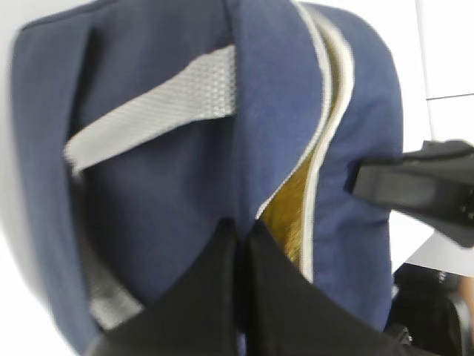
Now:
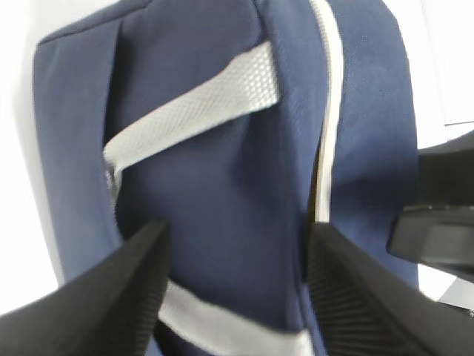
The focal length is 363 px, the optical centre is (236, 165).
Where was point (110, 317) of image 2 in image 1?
on the gripper
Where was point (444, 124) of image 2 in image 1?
[426, 99]
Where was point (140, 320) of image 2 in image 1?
on the gripper
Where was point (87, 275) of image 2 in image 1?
on the gripper
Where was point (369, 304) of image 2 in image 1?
on the gripper
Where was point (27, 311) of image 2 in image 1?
on the gripper
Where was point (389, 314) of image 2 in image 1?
on the gripper
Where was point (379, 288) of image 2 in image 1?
on the gripper
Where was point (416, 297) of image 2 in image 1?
on the gripper
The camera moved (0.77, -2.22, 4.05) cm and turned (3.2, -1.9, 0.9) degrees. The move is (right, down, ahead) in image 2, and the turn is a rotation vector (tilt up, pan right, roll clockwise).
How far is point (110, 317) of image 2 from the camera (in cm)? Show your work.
Match in image 1: it moves with the camera, so can't triangulate
Depth by eye ≈ 6.6 cm
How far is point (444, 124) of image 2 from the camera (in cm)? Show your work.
Match in image 1: (426, 99)
Lens distortion: small
With the camera's turn undone = (426, 99) rotated by (-3.2, 1.9, -0.9) degrees = (439, 116)
Shift in y = 116 - 124 = -8 px, too small to triangulate
Depth by eye ≈ 67.4 cm
